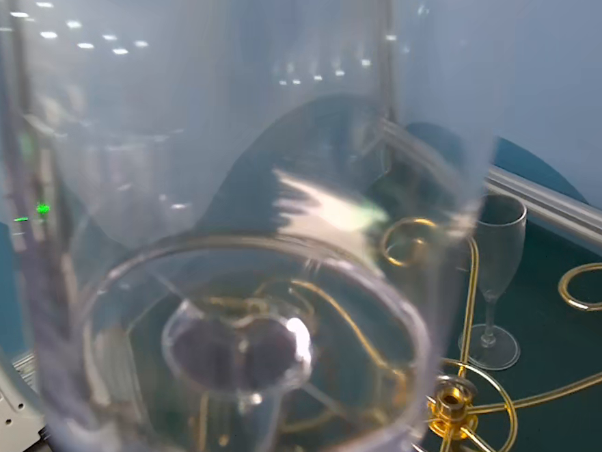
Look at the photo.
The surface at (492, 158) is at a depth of 81.6 centimetres.
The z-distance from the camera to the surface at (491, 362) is 64.6 centimetres.
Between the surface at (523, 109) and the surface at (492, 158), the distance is 8.7 centimetres.
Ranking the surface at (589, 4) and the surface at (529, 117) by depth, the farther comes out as the surface at (529, 117).
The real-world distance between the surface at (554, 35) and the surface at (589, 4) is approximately 5.4 centimetres.
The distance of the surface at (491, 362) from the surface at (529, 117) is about 34.0 centimetres.
